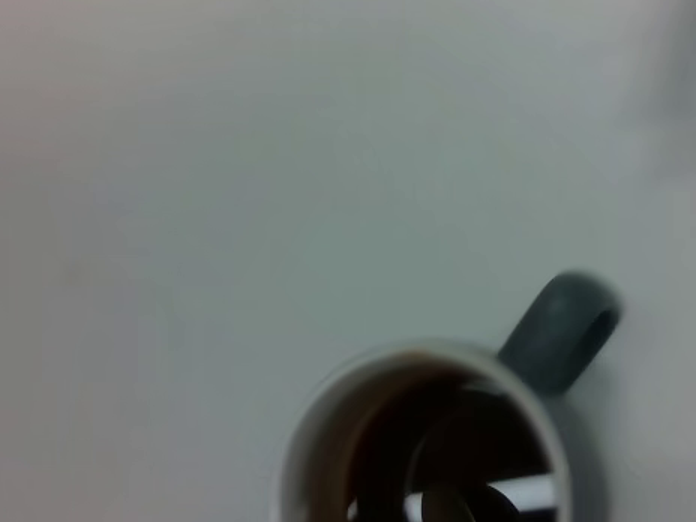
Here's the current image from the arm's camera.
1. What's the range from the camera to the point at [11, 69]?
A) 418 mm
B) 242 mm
A) 418 mm
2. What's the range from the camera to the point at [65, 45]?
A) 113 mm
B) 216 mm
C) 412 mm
C) 412 mm
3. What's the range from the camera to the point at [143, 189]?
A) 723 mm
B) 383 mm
B) 383 mm
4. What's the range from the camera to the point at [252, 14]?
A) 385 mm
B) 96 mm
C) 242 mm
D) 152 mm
A) 385 mm
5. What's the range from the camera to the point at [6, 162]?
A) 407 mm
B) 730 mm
A) 407 mm
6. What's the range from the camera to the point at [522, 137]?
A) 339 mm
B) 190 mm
A) 339 mm
